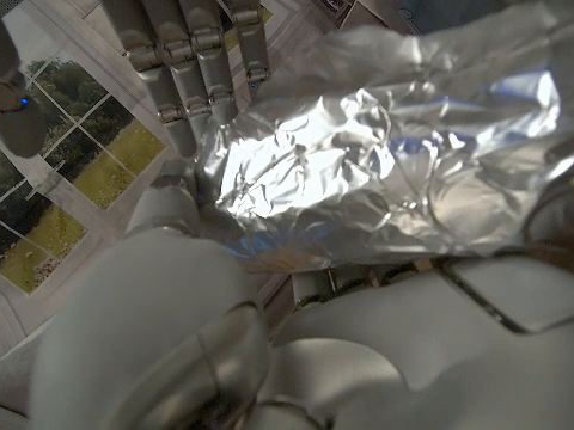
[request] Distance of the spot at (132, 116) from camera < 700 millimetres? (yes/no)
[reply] Yes
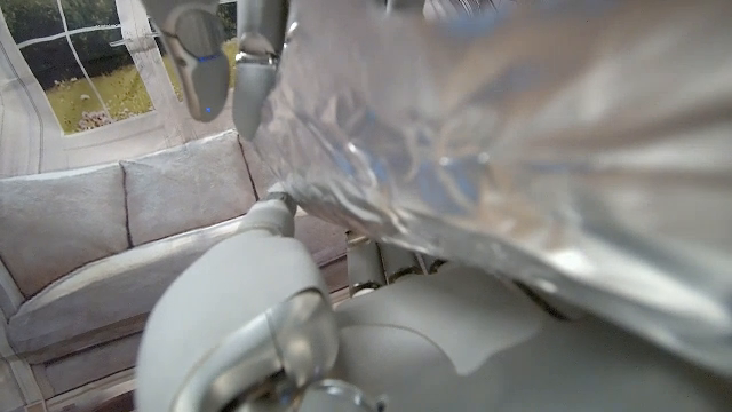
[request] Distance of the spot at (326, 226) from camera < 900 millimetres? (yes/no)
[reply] Yes
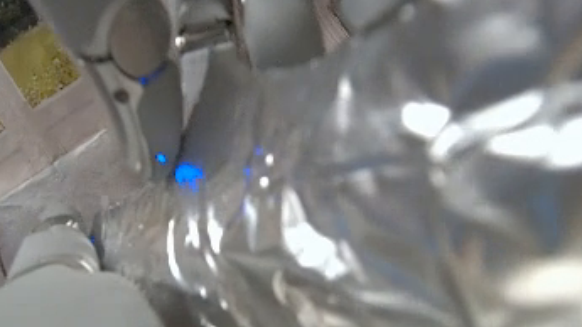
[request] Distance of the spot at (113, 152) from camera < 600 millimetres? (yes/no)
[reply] Yes
